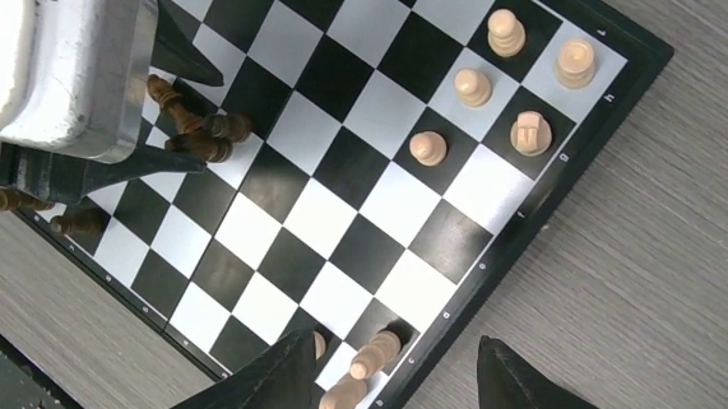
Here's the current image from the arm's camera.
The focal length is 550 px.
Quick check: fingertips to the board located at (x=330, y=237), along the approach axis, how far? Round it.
0.12 m.
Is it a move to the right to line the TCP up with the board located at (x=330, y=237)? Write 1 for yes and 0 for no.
0
